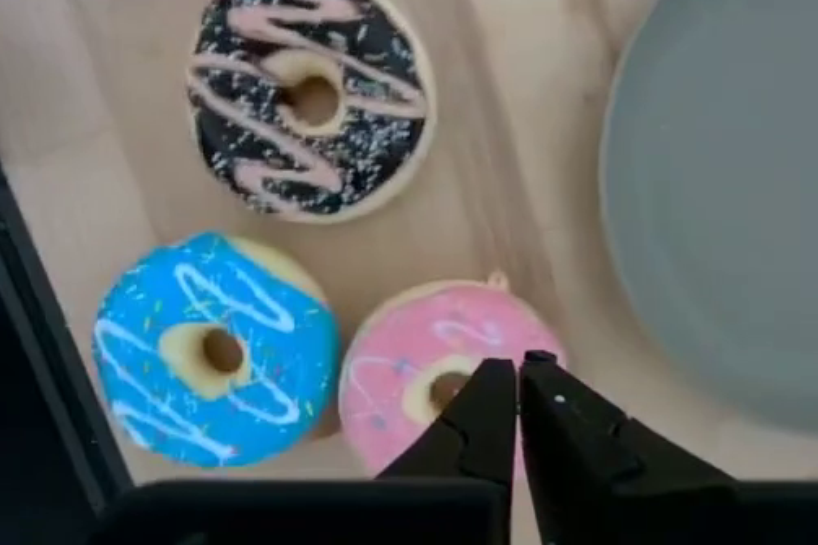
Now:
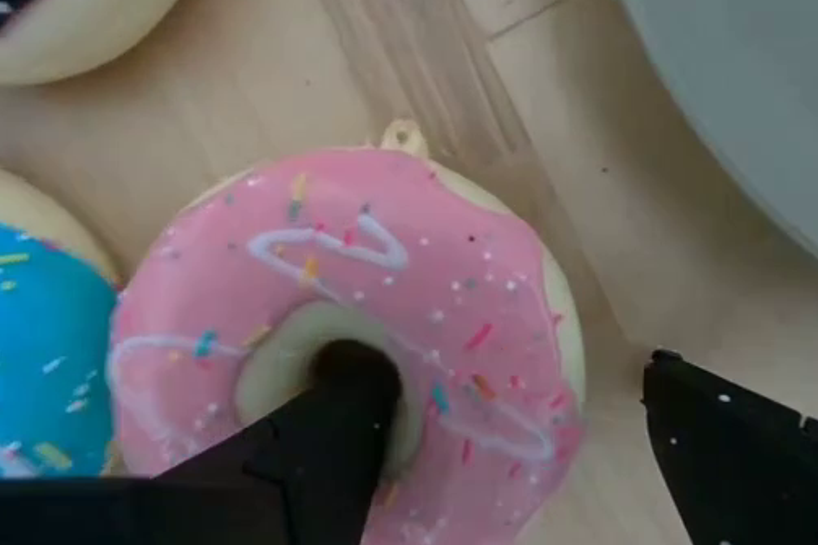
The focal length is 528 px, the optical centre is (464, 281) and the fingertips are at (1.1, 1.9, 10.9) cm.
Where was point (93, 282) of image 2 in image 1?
[333, 323]
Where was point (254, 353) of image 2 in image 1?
[421, 373]
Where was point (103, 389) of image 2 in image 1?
[336, 377]
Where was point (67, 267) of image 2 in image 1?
[327, 315]
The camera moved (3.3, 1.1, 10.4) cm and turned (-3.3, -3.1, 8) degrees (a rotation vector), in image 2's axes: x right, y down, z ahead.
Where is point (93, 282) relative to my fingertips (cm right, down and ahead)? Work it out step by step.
Same point in image 1: (333, 323)
Lens distortion: small
With the camera's turn undone = (333, 323) rotated by (3.3, 3.1, -8) degrees = (368, 308)
Shift in x = 368 − 93 = 275 px
Pixels from centre = 368 − 464 = -96 px
Depth = (focal length × move right − pixels from centre × move ahead) ÷ shift = (528 × 3.3 − (-96) × 10.4) ÷ 275 = (1742.4 − (-998.4)) ÷ 275 = 2740.8 ÷ 275 = 10.0 cm
Right of the camera = (x − centre x) × depth ÷ focal length = (93 − 464) × 10.0 ÷ 528 = -7.0 cm
Down from the camera = (y − centre y) × depth ÷ focal length = (282 − 281) × 10.0 ÷ 528 = 0.0 cm
From the fingertips = (right, down, depth) − fingertips = (-7.0, 0.0, 10.0) − (1.1, 1.9, 10.9) = (-8.1, -1.9, -0.9) cm
Would closing now pinch that exact spot? no
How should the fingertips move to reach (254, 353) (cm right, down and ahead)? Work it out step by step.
Same point in image 1: (421, 373)
Lens distortion: small
With the camera's turn undone = (421, 373) rotated by (3.3, 3.1, -8) degrees = (461, 345)
Shift in x = 461 − 254 = 207 px
Pixels from centre = 461 − 464 = -3 px
Depth = (focal length × move right − pixels from centre × move ahead) ÷ shift = (528 × 3.3 − (-3) × 10.4) ÷ 207 = (1742.4 − (-31.2)) ÷ 207 = 1773.6 ÷ 207 = 8.6 cm
Right of the camera = (x − centre x) × depth ÷ focal length = (254 − 464) × 8.6 ÷ 528 = -3.4 cm
Down from the camera = (y − centre y) × depth ÷ focal length = (353 − 281) × 8.6 ÷ 528 = 1.2 cm
From the fingertips = (right, down, depth) − fingertips = (-3.4, 1.2, 8.6) − (1.1, 1.9, 10.9) = (-4.5, -0.7, -2.3) cm
Would closing now pinch that exact spot? maybe
